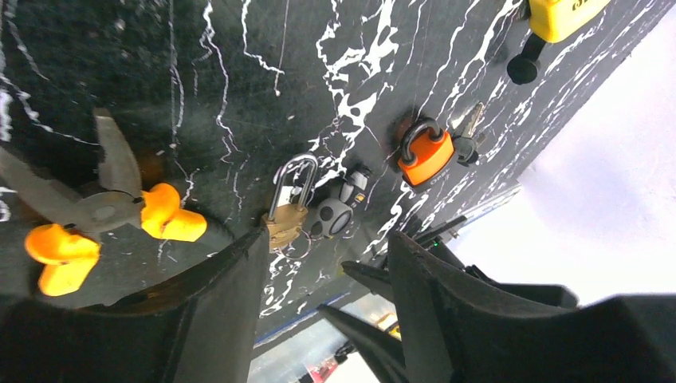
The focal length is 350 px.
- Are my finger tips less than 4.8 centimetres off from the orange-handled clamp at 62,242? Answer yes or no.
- no
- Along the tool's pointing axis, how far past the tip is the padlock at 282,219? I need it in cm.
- 4.6 centimetres
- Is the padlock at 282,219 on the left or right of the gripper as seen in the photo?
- left
